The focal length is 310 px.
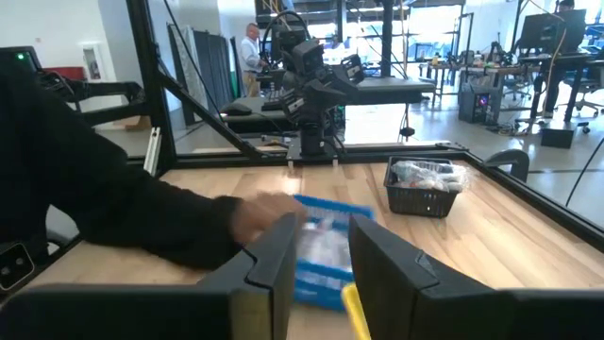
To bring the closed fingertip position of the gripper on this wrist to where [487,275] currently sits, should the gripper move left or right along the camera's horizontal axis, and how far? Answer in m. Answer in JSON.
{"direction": "right", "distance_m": 0.209}

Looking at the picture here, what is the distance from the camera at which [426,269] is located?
0.220 feet

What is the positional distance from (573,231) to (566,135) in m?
3.942

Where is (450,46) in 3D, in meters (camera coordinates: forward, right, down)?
(4.027, 1.998, -1.655)

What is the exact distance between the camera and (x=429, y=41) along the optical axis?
405.8cm

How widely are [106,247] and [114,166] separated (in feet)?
0.394

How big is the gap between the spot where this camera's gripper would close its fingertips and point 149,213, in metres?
0.378

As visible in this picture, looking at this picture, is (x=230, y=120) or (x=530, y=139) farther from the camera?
(x=530, y=139)

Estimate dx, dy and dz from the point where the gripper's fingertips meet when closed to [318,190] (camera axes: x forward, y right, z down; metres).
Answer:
(0.497, 0.027, 0.017)

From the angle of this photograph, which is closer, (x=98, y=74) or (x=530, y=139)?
(x=530, y=139)

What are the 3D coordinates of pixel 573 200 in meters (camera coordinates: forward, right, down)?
(2.299, 2.072, 0.216)

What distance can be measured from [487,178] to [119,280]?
66.1 cm

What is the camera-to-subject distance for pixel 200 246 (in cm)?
38.2

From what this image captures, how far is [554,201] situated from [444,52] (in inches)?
166.84

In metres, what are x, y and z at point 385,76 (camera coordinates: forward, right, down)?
(1.421, 0.399, -0.445)

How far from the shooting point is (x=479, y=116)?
4094 mm

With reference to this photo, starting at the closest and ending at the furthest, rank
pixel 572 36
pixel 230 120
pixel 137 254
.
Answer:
pixel 137 254, pixel 230 120, pixel 572 36

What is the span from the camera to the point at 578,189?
8.129ft

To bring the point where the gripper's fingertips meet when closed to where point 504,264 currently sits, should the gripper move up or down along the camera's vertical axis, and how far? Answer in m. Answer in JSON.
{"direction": "down", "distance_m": 0.095}

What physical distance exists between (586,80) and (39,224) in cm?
536.5

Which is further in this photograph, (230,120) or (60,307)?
(230,120)

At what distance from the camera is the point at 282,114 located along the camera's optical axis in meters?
1.074

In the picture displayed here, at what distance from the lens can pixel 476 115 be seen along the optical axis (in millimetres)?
4112

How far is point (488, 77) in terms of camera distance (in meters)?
3.979

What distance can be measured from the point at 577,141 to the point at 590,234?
4.290m

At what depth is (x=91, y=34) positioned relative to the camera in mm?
4180

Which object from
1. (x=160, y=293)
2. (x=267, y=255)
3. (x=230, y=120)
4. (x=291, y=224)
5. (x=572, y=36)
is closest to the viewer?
(x=160, y=293)
